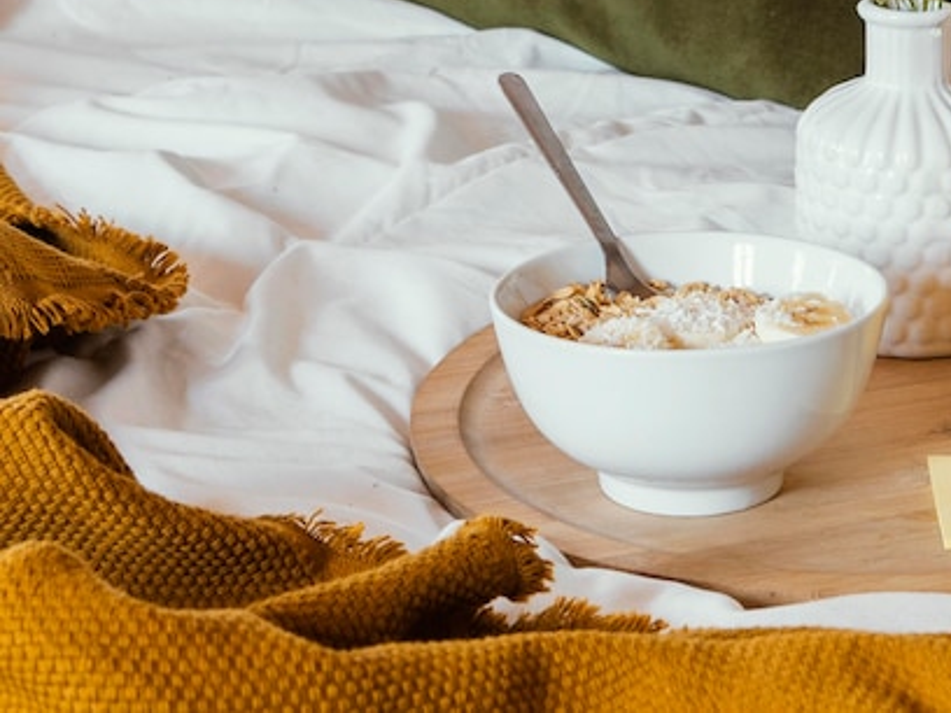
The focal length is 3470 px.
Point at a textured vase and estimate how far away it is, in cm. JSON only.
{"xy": [893, 178], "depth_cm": 122.5}
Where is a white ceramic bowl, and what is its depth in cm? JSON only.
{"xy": [698, 390], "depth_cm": 107.0}
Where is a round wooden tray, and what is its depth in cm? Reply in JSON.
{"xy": [886, 478], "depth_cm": 113.0}
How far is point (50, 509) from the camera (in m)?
1.021
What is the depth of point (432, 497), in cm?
115.0
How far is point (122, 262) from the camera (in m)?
1.290
